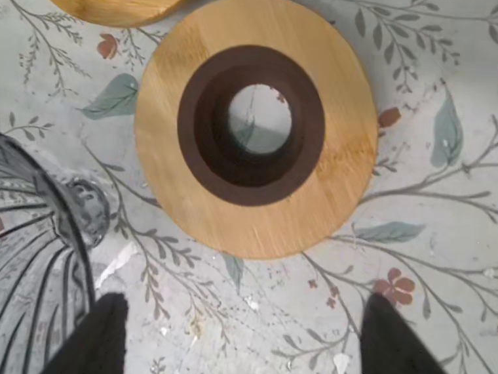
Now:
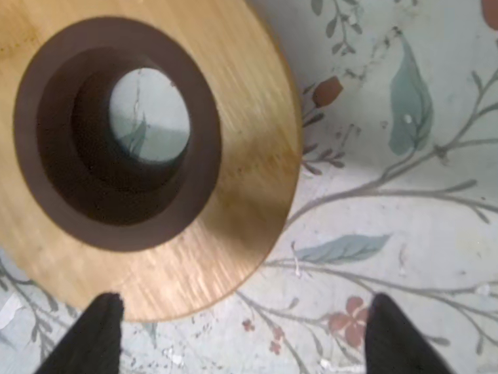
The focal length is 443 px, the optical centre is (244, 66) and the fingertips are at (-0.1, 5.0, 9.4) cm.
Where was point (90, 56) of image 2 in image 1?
[237, 70]
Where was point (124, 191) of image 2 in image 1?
[243, 166]
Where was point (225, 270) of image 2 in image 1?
[316, 230]
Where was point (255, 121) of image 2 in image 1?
[349, 127]
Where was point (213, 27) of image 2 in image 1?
[328, 63]
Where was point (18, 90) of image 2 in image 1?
[185, 87]
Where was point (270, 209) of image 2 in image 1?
[353, 188]
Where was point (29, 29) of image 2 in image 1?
[200, 47]
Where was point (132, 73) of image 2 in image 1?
[250, 87]
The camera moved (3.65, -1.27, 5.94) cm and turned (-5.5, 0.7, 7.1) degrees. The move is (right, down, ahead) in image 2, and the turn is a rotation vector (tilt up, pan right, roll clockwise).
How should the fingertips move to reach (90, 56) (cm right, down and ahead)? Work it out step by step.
Match in image 1: (237, 70)
Lens distortion: small
With the camera's turn undone = (237, 70) rotated by (5.5, -0.7, -7.1) degrees = (229, 29)
Disparity in x = 229 − 90 = 139 px
Pixels from centre = 229 − 244 = -15 px
Depth = (focal length × move right − pixels from centre × move ahead) ÷ disparity = (443 × 3.65 − (-15) × 5.94) ÷ 139 = (1616.95 − (-89.1)) ÷ 139 = 1706.05 ÷ 139 = 12.3 cm
Right of the camera = (x − centre x) × depth ÷ focal length = (90 − 244) × 12.3 ÷ 443 = -4.3 cm
Down from the camera = (y − centre y) × depth ÷ focal length = (56 − 66) × 12.3 ÷ 443 = -0.3 cm
From the fingertips = (right, down, depth) − fingertips = (-4.3, -0.3, 12.3) − (-0.1, 5.0, 9.4) = (-4.2, -5.3, 2.9) cm
Is that point where the fingertips would close? no
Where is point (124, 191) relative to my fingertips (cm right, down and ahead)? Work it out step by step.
Match in image 1: (243, 166)
Lens distortion: small
With the camera's turn undone = (243, 166) rotated by (5.5, -0.7, -7.1) degrees = (247, 122)
Disparity in x = 247 − 124 = 123 px
Pixels from centre = 247 − 244 = 3 px
Depth = (focal length × move right − pixels from centre × move ahead) ÷ disparity = (443 × 3.65 − 3 × 5.94) ÷ 123 = (1616.95 − 17.82) ÷ 123 = 1599.13 ÷ 123 = 13.0 cm
Right of the camera ≈ -3.5 cm
Down from the camera ≈ 3.4 cm
From the fingertips = (right, down, depth) − fingertips = (-3.5, 3.4, 13.0) − (-0.1, 5.0, 9.4) = (-3.4, -1.6, 3.6) cm
Is that point where the fingertips would close? no
